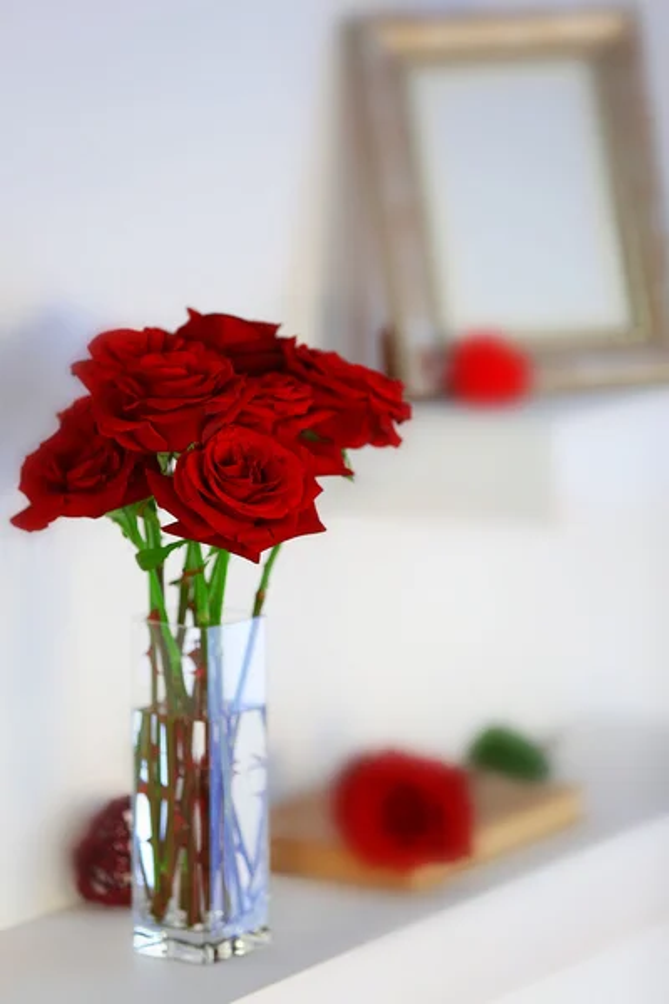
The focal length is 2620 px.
<question>Camera distance of the rose bouquet? Roughly is fine. Reply in plain English.</question>
<answer>Roughly 1.4 m.</answer>
<question>Work out whether the wooden board or the glass vase near (199, 792) is the more distant one. Reply in plain English.</question>
<answer>The wooden board, it's more distant.</answer>
<question>Camera-to-red rose near (240, 492) range? Roughly is fine. Reply in plain English.</question>
<answer>The red rose near (240, 492) sits about 1.4 m away.</answer>
<question>What's the camera's distance to the rose stem near (253, 636)? Roughly is fine. Reply in plain English.</question>
<answer>1.5 m or so.</answer>
